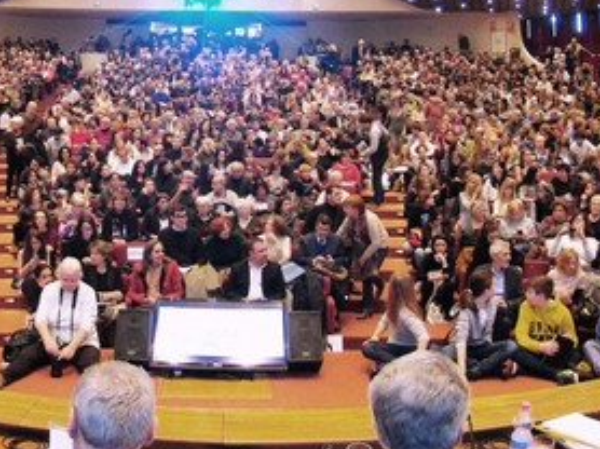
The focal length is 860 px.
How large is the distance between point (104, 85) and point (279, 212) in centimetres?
1211

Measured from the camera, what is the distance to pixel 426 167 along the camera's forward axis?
1211 cm

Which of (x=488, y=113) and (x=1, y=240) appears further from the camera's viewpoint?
(x=488, y=113)

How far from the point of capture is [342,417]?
3.62 m

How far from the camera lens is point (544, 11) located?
31.7m

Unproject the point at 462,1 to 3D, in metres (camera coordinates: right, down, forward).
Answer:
(5.69, -7.91, 31.22)

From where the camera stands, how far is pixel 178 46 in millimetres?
29814

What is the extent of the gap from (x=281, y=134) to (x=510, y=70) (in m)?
11.4

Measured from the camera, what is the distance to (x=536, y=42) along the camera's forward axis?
34.0m

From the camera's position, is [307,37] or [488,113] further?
[307,37]

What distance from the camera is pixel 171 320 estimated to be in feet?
18.4

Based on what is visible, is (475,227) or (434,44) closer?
(475,227)

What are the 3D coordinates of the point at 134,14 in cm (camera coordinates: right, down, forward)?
(-617, -785, 3169)

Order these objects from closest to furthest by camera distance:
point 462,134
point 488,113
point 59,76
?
point 462,134, point 488,113, point 59,76

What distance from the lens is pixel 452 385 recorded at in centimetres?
219

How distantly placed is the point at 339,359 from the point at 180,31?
27399 mm

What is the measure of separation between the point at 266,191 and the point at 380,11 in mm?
23108

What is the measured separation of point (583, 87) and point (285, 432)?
17.6 m

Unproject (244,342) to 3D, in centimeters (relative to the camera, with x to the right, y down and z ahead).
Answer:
(-37, 77, 564)

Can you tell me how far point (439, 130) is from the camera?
1471cm

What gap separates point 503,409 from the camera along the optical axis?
12.3 feet

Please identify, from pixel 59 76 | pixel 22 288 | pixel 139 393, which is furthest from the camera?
pixel 59 76

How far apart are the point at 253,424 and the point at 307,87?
16836 millimetres
